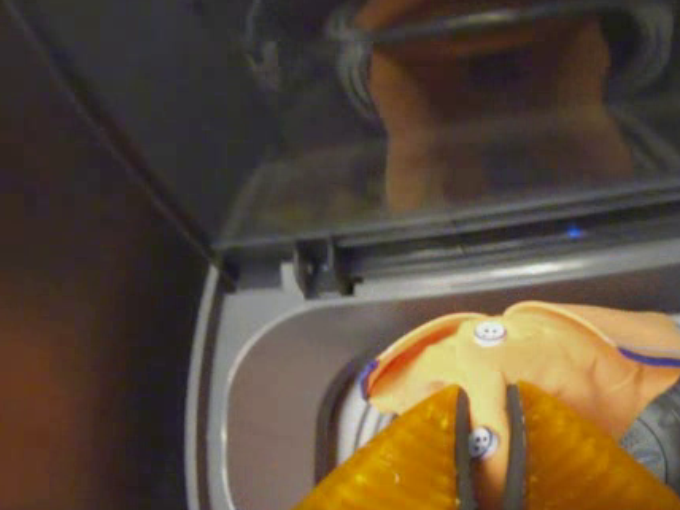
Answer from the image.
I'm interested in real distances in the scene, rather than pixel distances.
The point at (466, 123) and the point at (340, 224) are 89 mm apart.
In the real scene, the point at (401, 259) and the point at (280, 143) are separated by 89 mm, point to point.
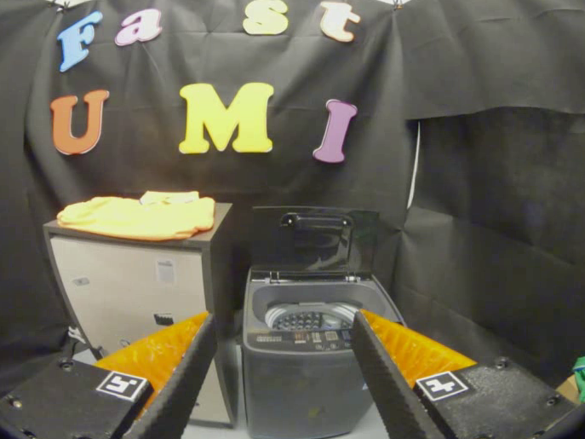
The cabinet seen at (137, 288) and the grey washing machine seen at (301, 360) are 368 mm apart.
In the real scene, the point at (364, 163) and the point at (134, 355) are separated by 1134 mm, point to point.
